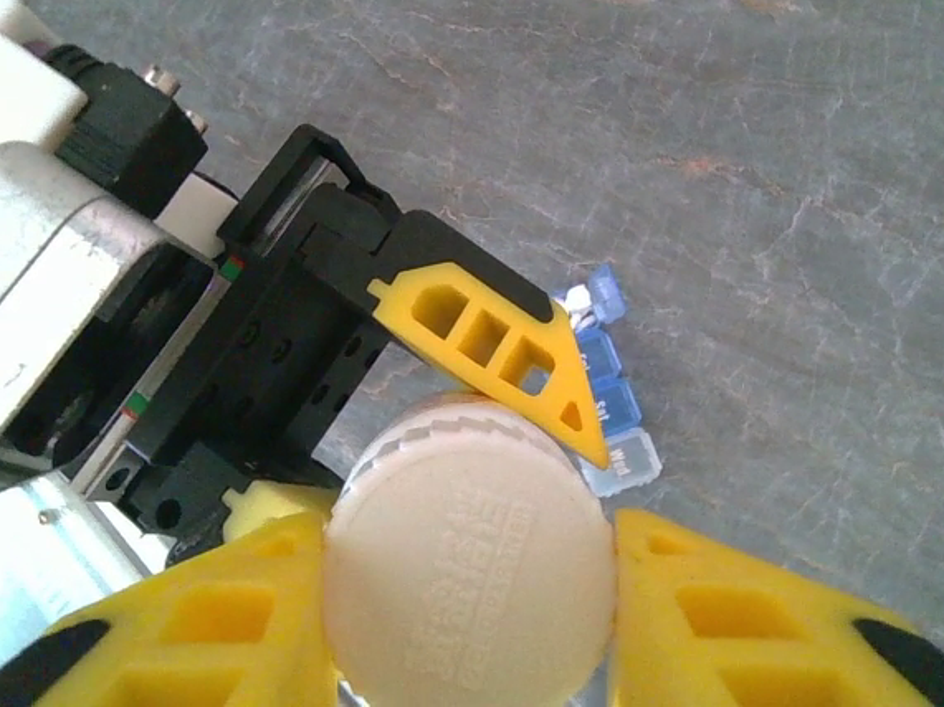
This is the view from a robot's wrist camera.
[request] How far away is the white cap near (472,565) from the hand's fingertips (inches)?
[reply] 0.5 inches.
